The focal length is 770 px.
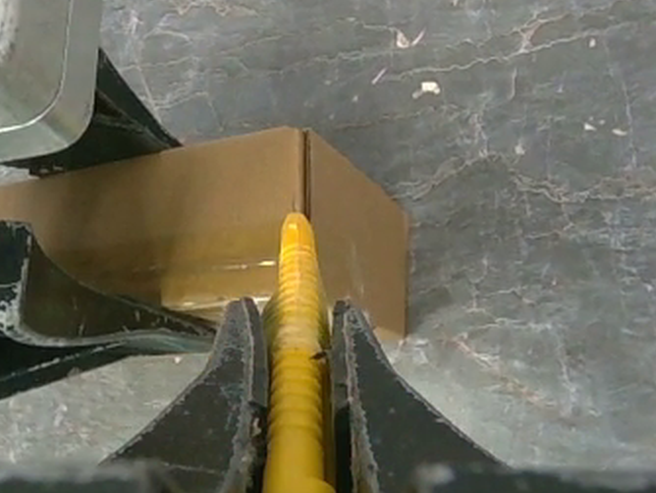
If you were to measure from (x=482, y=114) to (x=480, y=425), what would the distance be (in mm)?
117

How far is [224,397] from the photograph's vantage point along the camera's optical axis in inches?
3.89

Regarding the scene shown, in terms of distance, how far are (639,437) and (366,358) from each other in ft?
0.576

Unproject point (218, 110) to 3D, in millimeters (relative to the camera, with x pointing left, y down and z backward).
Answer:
(49, -61, -347)

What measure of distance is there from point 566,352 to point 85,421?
0.210 metres

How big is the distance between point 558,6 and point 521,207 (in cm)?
8.0

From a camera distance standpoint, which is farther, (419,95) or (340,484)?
(419,95)

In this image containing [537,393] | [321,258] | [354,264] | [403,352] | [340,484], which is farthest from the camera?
[403,352]

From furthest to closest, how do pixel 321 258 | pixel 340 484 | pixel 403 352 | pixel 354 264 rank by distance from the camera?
pixel 403 352, pixel 354 264, pixel 321 258, pixel 340 484

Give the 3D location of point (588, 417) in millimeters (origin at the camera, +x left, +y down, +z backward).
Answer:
(-88, 58, -262)

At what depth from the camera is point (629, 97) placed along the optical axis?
277 millimetres

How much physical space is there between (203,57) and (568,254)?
18.8 cm

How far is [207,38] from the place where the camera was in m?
0.358

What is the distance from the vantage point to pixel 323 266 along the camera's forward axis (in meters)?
0.224

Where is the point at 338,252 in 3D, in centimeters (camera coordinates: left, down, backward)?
(-0.3, 0.2, -23.6)

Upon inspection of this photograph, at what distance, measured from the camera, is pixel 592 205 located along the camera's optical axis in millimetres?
275

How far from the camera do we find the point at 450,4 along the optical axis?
0.312 m

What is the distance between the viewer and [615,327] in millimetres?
264

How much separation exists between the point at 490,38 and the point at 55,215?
0.177 metres

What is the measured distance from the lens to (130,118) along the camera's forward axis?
0.229 metres

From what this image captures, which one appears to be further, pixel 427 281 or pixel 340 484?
pixel 427 281

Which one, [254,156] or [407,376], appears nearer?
[254,156]

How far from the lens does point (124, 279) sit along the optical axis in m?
0.232
